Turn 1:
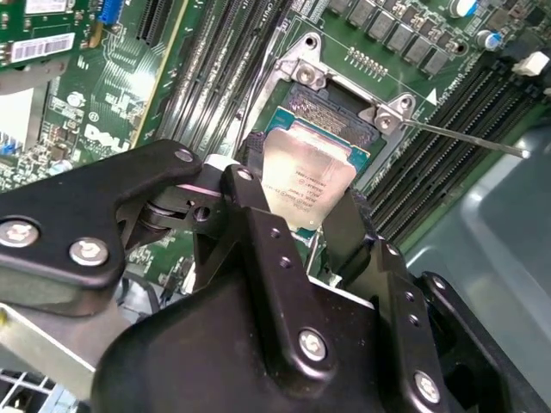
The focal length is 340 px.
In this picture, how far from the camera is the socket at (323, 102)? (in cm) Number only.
17
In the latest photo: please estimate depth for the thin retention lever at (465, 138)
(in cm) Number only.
13
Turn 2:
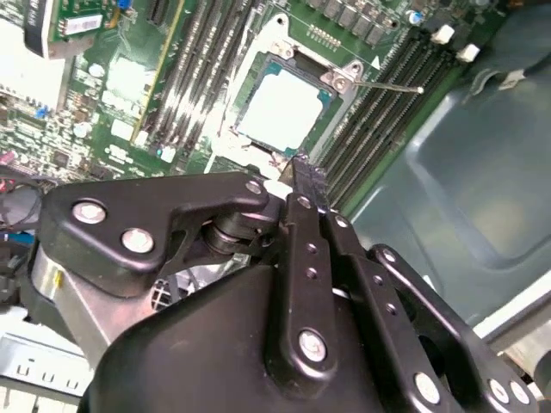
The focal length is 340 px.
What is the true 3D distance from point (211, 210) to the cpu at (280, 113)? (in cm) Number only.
15
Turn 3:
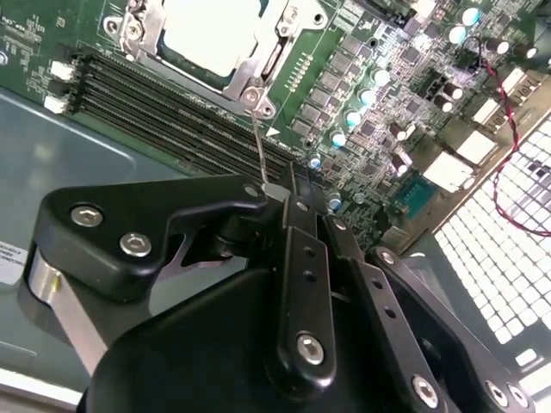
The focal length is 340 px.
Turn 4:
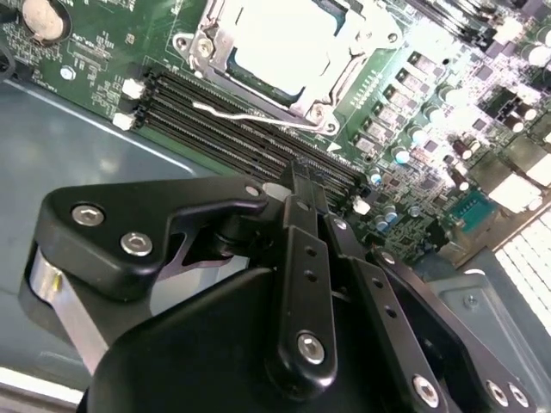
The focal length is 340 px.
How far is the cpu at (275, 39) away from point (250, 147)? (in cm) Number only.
6
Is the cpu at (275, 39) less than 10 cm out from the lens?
nope
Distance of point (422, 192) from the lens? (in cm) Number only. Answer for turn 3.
22
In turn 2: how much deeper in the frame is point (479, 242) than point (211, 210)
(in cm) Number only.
6
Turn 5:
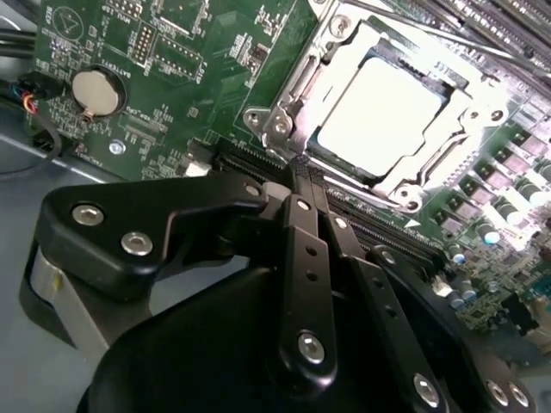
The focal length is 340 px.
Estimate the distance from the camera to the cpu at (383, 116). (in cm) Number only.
15
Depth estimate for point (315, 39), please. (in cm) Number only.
13
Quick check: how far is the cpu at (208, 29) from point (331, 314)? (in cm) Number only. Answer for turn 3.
16
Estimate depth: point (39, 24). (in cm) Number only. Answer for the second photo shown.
15
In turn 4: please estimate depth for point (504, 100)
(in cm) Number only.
18
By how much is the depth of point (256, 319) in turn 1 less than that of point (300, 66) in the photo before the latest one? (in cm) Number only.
11
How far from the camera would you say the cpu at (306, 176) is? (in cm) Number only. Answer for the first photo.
15
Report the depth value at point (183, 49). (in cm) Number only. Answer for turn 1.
15
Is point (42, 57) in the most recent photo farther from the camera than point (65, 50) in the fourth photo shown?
nope
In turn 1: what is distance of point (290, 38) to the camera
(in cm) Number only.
16
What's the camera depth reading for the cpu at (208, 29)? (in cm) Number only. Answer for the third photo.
17
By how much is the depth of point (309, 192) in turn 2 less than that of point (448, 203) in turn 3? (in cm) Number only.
6
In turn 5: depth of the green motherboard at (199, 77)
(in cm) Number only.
15
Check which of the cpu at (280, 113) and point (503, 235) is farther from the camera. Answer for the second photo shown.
cpu at (280, 113)
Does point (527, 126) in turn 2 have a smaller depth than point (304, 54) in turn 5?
nope
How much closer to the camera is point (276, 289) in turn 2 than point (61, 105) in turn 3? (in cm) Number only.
11
